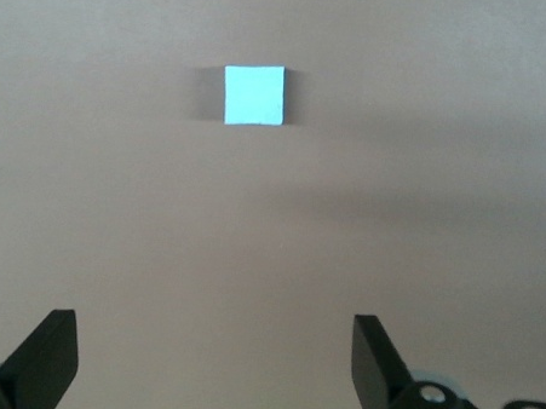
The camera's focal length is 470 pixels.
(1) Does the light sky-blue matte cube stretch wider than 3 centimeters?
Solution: Yes
